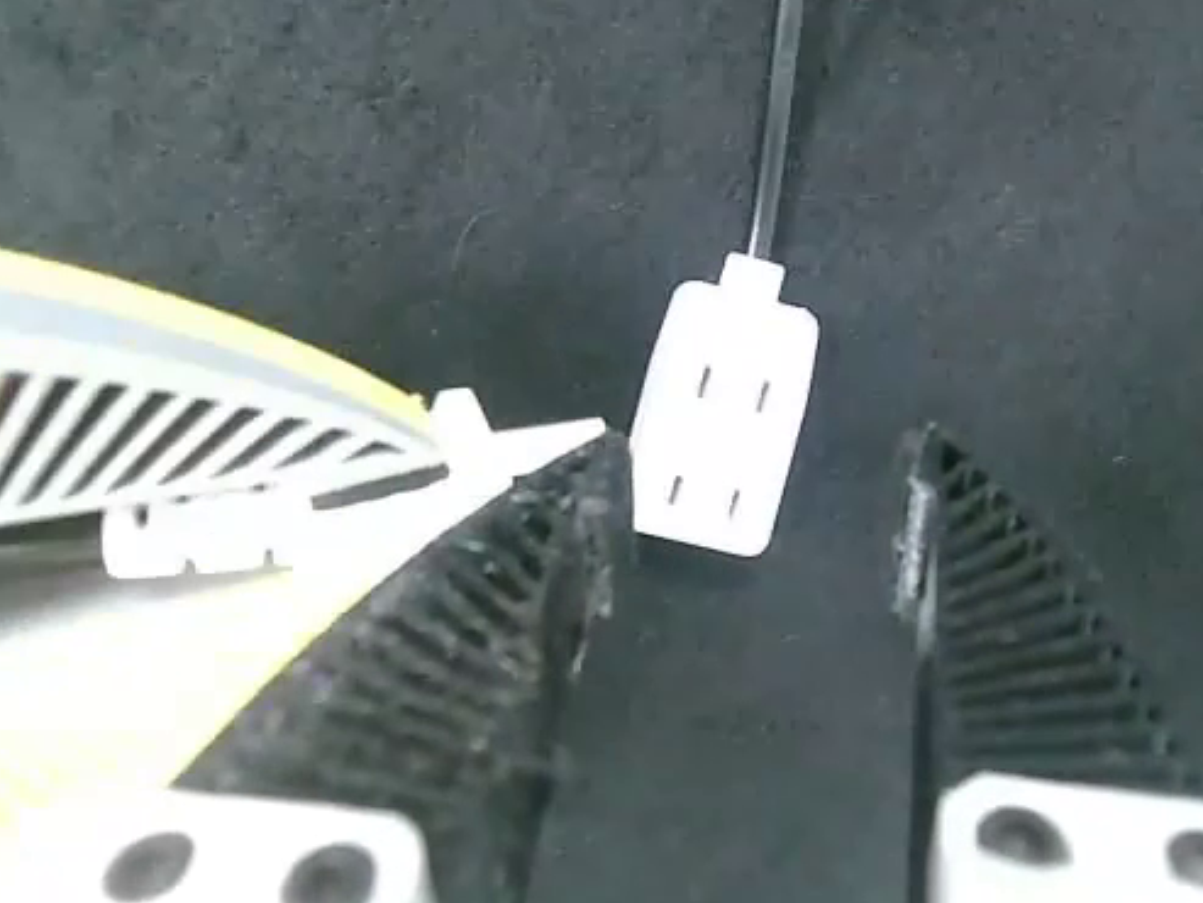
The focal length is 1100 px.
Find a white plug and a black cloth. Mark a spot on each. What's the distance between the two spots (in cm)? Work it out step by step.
White plug: at (725, 394), depth: about 21.2 cm
Black cloth: at (367, 57), depth: about 21.5 cm
Gap in the image plane: about 9.5 cm
Depth gap = 21.5 - 21.2 = 0.3 cm
Distance = sqrt(gap in the image plane^2 + depth gap^2) = sqrt(9.5^2 + 0.3^2) = 9.5 cm
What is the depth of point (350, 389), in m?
0.110
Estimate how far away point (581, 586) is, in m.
0.109
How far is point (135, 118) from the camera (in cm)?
21.2
